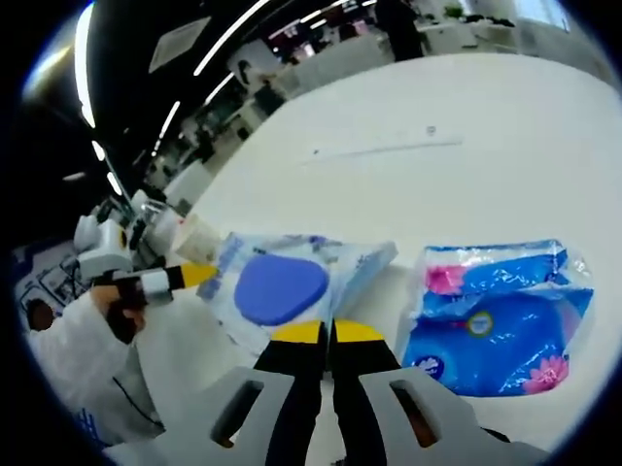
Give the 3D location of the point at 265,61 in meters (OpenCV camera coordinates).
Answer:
(-1.156, -3.375, 3.067)

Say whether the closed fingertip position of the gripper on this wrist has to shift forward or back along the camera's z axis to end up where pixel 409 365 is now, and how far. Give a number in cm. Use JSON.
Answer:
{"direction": "back", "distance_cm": 2.7}

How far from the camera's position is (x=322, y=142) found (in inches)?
14.43

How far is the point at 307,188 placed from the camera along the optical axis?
291 millimetres

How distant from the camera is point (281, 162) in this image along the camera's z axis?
405 millimetres

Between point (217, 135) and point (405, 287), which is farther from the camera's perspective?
point (217, 135)

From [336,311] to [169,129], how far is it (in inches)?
200.87

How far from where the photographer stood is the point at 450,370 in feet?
0.282

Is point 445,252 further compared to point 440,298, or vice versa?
point 445,252

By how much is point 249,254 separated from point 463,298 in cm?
21.7

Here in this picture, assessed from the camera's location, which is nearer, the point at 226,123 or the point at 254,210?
the point at 254,210

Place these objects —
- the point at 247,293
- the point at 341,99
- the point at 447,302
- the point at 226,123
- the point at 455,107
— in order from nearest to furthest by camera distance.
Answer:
the point at 447,302, the point at 247,293, the point at 455,107, the point at 341,99, the point at 226,123

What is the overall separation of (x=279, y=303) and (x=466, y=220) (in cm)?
17.0

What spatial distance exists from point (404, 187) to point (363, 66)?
83.5cm

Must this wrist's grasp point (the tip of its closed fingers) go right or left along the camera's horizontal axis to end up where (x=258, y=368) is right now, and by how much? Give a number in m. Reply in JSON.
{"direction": "left", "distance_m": 0.036}

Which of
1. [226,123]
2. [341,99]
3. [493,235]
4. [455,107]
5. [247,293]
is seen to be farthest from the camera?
[226,123]

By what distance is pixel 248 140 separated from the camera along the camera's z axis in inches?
29.67

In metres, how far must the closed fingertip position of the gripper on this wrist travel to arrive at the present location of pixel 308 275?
0.045

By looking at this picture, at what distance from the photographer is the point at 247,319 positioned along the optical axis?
6.54 inches

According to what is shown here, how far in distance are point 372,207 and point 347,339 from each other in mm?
149

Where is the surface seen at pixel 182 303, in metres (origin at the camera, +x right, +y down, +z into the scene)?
(-0.260, 0.141, 0.297)

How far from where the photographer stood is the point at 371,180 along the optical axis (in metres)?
0.233

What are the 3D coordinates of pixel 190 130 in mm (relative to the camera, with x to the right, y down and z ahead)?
(-2924, -2136, 3486)

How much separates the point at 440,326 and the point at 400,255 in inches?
2.81

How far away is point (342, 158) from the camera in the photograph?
11.58 inches

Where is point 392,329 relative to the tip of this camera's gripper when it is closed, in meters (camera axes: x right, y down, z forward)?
(0.039, 0.018, 0.002)

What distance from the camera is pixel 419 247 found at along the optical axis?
0.514 ft
